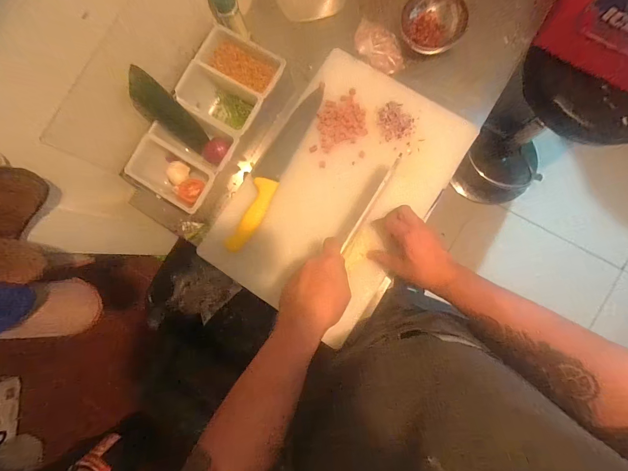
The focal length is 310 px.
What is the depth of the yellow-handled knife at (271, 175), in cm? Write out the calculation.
Edges: (320, 83), (233, 252)
True span parallel to the image plane: about 32.7 cm
Span in pixels = sqrt((320 - 233)^2 + (252 - 83)^2) = 190 px
Depth = focal length * true span / span in pixels = 310 * 32.7 / 190 = 53.4 cm
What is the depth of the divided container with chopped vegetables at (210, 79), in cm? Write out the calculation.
Edges: (259, 46), (209, 125)
True span parallel to the image plane: about 15.7 cm
Span in pixels = sqrt((259 - 209)^2 + (125 - 46)^2) = 93 px
Depth = focal length * true span / span in pixels = 310 * 15.7 / 93 = 52.3 cm
